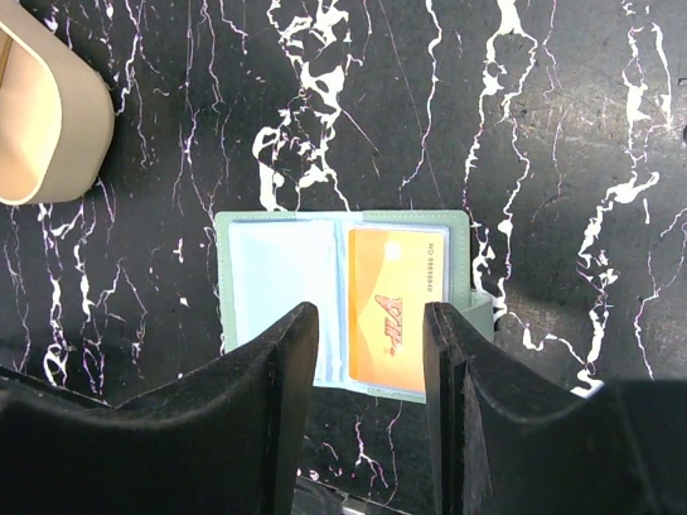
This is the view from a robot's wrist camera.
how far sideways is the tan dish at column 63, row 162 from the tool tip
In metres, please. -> Maybe 0.204 metres left.
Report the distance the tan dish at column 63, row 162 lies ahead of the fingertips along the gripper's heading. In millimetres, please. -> Something like 169 millimetres.
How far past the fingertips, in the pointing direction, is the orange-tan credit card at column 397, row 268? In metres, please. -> 0.079 metres.
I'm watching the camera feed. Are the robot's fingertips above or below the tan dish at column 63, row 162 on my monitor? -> In the image, the robot's fingertips are below the tan dish at column 63, row 162.
